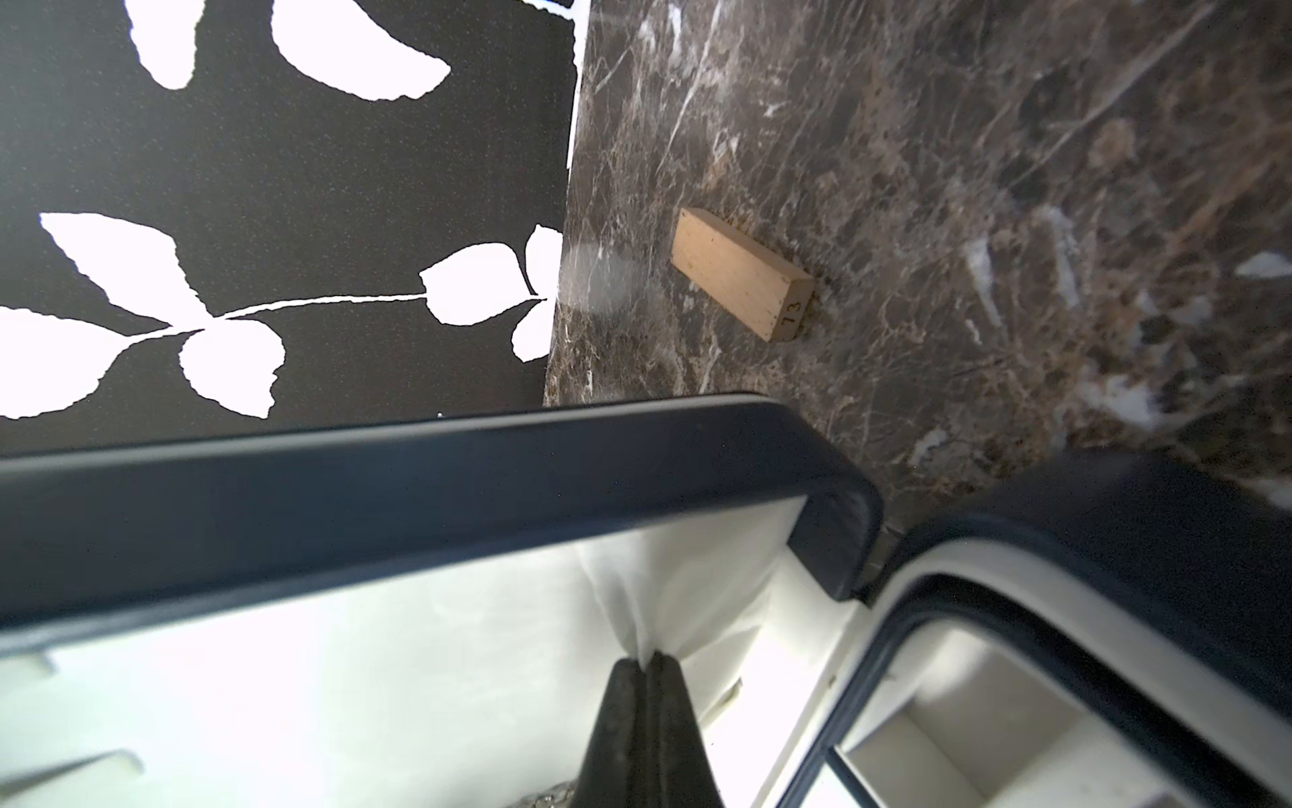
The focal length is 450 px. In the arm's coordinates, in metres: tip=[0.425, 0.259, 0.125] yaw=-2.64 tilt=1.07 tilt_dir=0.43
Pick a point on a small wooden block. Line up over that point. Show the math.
Small wooden block: pixel (760, 287)
Where the gripper would land: (793, 598)
Gap right in the image: about -0.075 m
Gap up in the image: about 0.058 m
Image right, in the arm's axes = (cos(yaw), sin(yaw)) = (cos(-2.64), sin(-2.64)) = (-0.877, -0.481)
Image up, in the arm's axes = (-sin(yaw), cos(yaw)) = (0.481, -0.877)
Move = gap right * image right + gap up * image up = -0.075 * (-0.877, -0.481) + 0.058 * (0.481, -0.877) = (0.094, -0.015) m
Target = tip + move = (0.425, 0.259) + (0.094, -0.015) = (0.519, 0.244) m
Distance to move = sqrt(0.094^2 + (-0.015)^2) = 0.095 m
Lined up already (within 0.02 m)? 0.095 >= 0.02, so no
